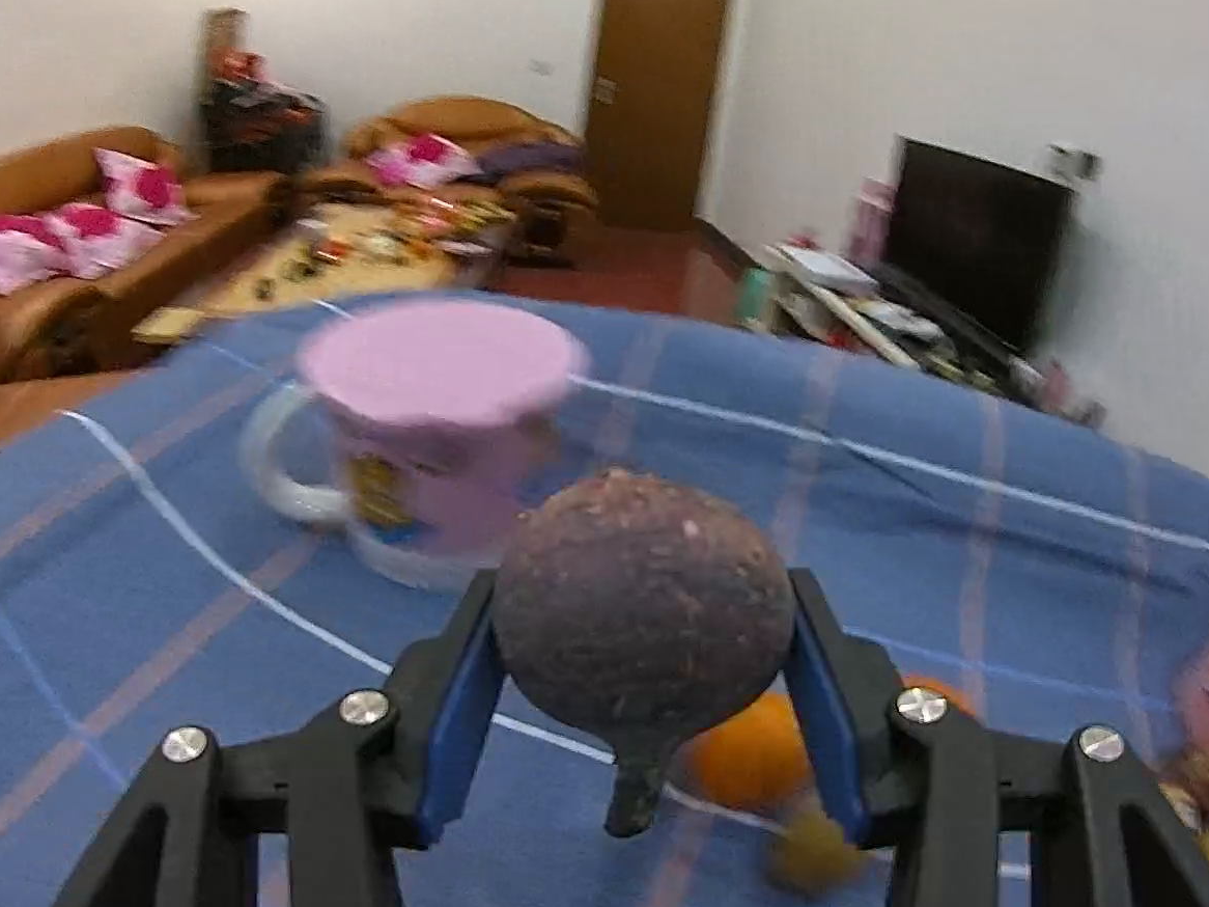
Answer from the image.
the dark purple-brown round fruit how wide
0.044 m.

